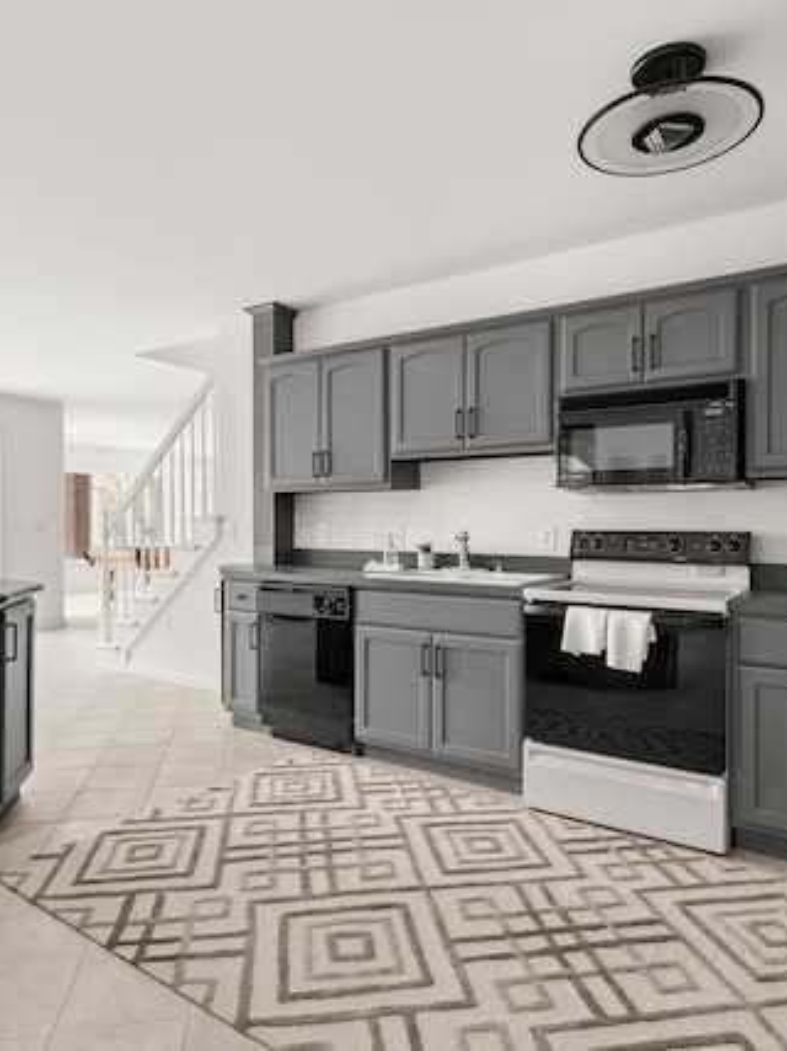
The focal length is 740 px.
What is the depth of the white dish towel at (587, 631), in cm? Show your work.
Edges: (578, 605), (578, 656)
True size ≈ 19.8 cm
Size in the image = 656 - 605 = 51 px
Distance from the camera = focal length · true size / size in the image = 740 · 19.8 / 51 = 287.3 cm
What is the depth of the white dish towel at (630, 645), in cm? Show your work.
Edges: (630, 610), (630, 673)
True size ≈ 23.5 cm
Size in the image = 673 - 610 = 63 px
Distance from the camera = focal length · true size / size in the image = 740 · 23.5 / 63 = 276.0 cm
